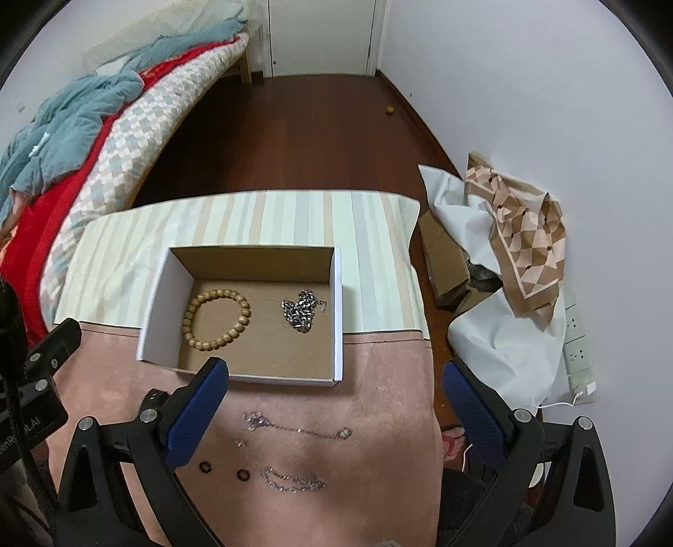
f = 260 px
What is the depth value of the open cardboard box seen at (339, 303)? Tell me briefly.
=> 21.2 cm from the camera.
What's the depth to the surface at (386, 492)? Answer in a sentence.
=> The camera is 20.0 cm from the surface at (386, 492).
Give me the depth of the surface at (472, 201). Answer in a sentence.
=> Its depth is about 67.0 cm.
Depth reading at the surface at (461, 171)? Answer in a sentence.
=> I'd say 95.8 cm.
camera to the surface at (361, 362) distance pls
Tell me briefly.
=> Looks like 26.1 cm.
